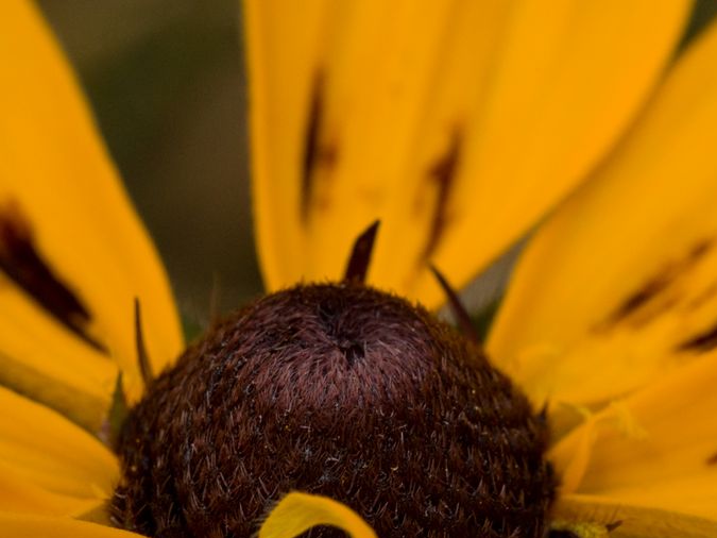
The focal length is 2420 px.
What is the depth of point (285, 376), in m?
0.088
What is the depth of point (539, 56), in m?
0.109
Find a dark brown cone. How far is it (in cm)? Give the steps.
Pixel: (336, 441)
Edges: (122, 429), (540, 454)
Span in the image = sqrt((540 - 122)^2 + (454 - 429)^2) = 419 px
Real span: about 1.5 cm
Distance from the camera = focal length * real span / span in the image = 2420 * 1.5 / 419 = 8.7 cm
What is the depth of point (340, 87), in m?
0.109
